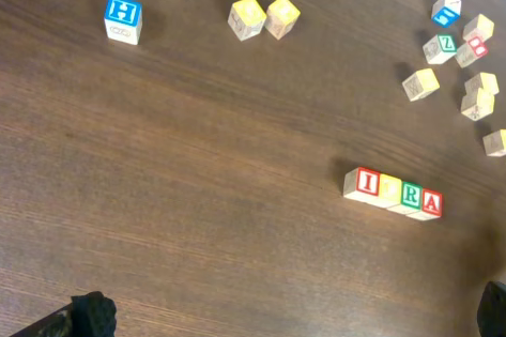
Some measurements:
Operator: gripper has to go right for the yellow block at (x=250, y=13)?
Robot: No
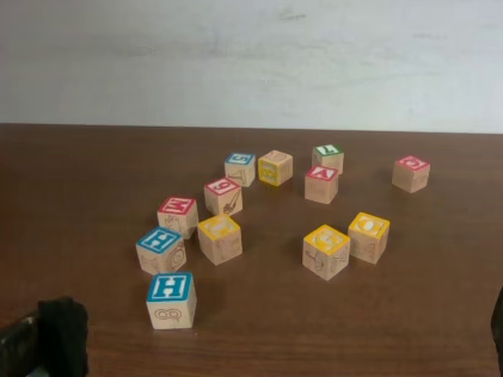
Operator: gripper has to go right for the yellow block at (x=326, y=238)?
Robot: Yes
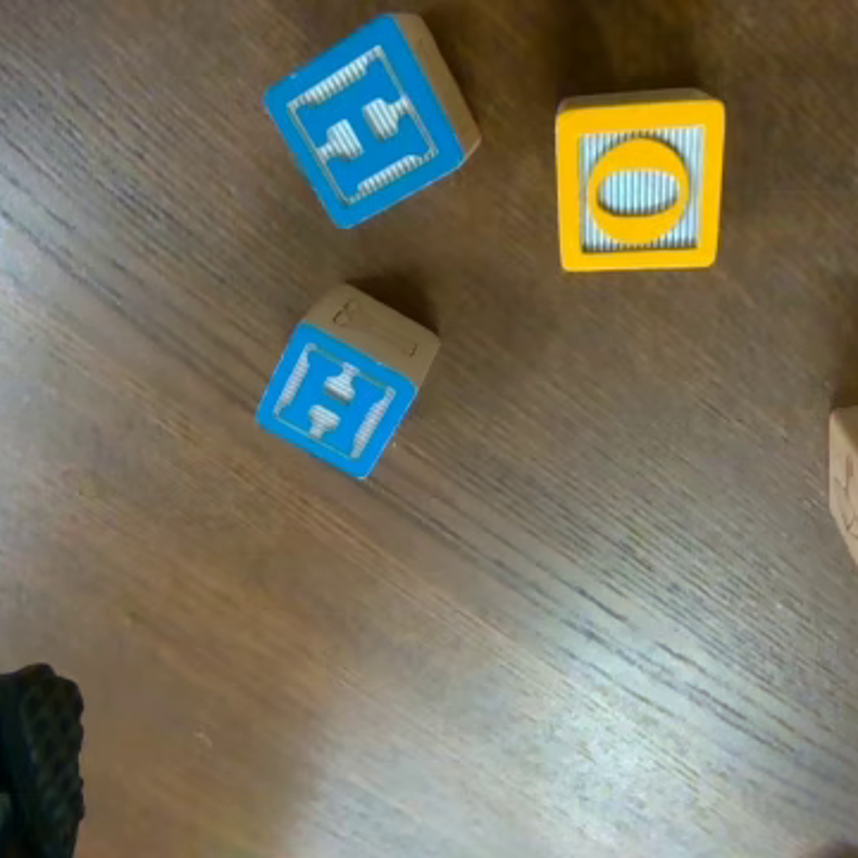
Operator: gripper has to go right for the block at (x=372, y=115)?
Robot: No
